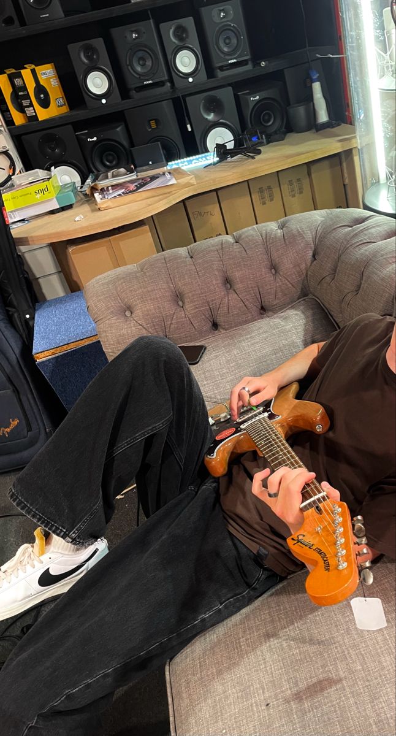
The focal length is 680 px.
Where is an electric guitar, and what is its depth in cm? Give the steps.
Location: (315, 506)
Edges: (251, 407), (348, 595)
Size in the image = √((348 − 251)² + (595 − 407)²) = 212 px
Real size ≈ 56.7 cm
Depth = focal length × real size ÷ size in the image = 680 × 56.7 ÷ 212 = 181.9 cm
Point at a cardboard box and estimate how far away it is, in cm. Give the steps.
Location: (103, 253)
Edges: (60, 267), (151, 238)
Size in the image = √((151 − 60)² + (267 − 238)²) = 96 px
Real size ≈ 49.3 cm
Depth = focal length × real size ÷ size in the image = 680 × 49.3 ÷ 96 = 349.2 cm
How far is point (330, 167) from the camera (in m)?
3.351
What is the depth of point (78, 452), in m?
2.140
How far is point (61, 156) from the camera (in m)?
4.101
